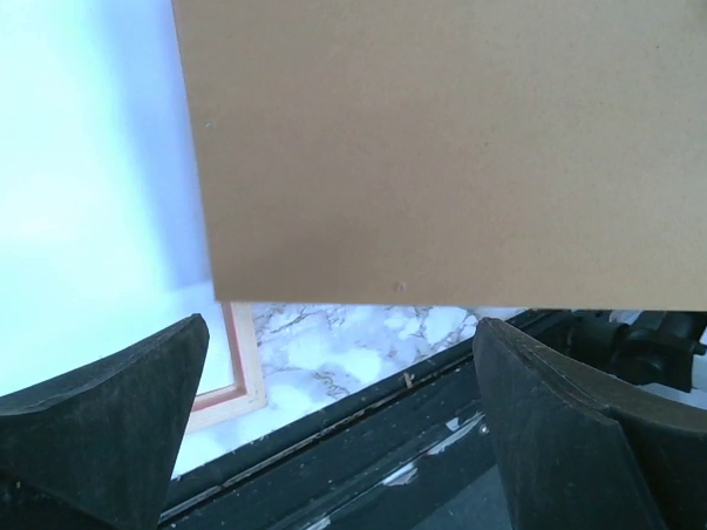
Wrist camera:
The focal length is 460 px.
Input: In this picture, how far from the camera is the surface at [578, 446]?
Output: 7.8 cm
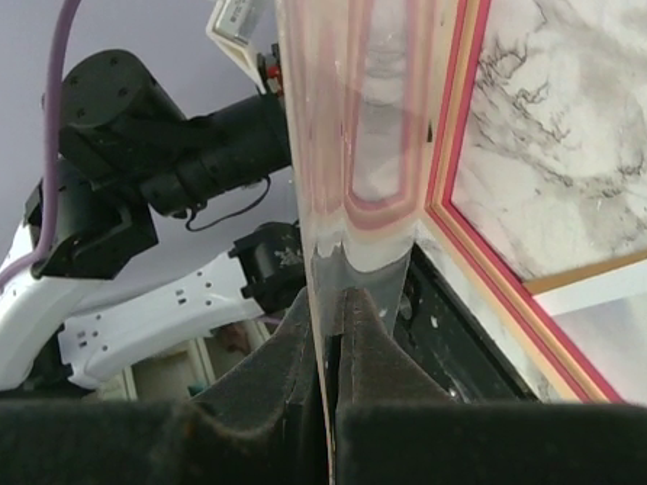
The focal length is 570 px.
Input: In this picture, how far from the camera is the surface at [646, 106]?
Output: 26.7 cm
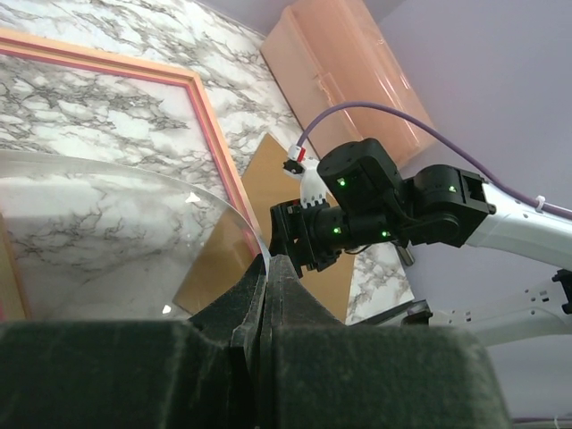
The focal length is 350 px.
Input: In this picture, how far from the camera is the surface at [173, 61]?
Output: 60.4 cm
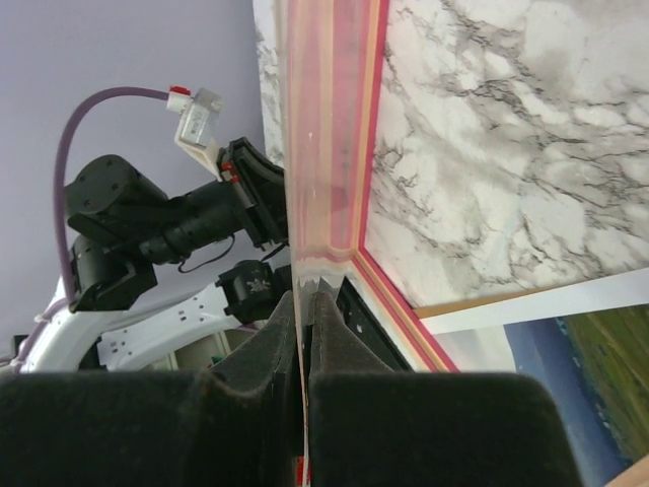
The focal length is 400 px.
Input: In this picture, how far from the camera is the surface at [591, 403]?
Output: 22.8 cm
